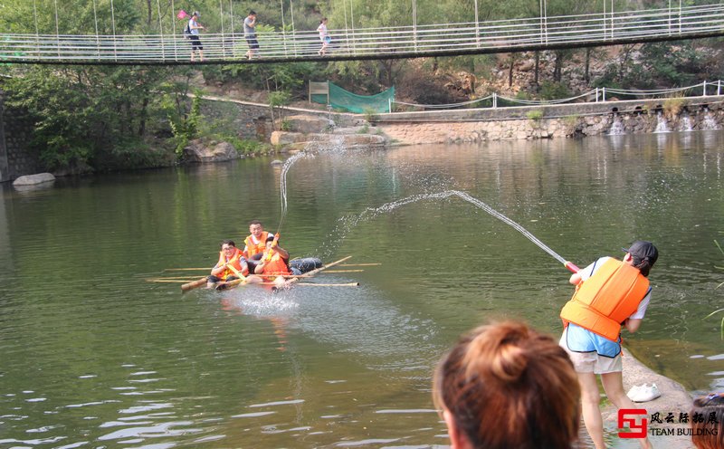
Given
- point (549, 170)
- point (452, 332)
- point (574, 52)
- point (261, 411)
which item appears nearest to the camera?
point (261, 411)

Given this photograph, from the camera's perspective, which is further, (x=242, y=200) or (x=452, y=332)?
(x=242, y=200)

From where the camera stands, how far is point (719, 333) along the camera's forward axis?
982 centimetres

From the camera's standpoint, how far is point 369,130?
45.0 metres

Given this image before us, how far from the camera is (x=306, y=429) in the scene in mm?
7641

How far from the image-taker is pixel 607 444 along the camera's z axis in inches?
261

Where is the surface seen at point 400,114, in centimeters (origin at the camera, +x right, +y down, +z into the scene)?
(229, -655, 4650)

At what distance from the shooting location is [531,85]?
52.0m

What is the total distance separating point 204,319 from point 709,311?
7.35m

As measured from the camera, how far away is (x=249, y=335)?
11.1m

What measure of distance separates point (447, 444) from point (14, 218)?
20.3 meters

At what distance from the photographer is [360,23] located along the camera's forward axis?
48.8m

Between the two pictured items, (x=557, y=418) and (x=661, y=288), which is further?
(x=661, y=288)

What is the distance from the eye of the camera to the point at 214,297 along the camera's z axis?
13.3 metres

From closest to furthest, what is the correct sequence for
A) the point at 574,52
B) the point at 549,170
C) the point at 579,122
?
the point at 549,170, the point at 579,122, the point at 574,52

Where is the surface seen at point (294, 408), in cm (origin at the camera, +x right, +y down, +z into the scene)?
(-71, 195, 826)

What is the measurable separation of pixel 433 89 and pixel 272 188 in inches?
1078

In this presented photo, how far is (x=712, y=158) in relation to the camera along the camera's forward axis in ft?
91.4

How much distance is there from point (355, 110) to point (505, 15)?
35.8 ft

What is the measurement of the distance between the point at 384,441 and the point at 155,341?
4903 mm

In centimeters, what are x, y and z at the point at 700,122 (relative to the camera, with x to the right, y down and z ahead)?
(1878, -564, 4325)

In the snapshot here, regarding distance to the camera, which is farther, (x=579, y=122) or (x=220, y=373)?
(x=579, y=122)

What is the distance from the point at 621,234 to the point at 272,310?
7.72 m
